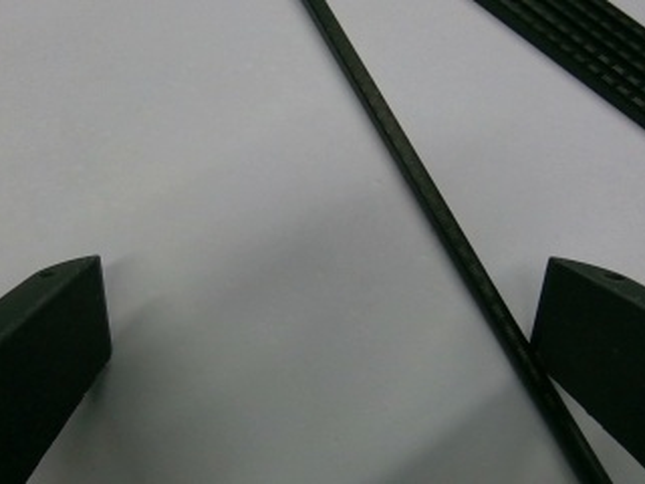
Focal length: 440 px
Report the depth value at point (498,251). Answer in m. About 0.111m
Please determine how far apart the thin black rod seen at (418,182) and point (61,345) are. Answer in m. About 0.089m
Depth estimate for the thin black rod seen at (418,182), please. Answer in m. About 0.116m
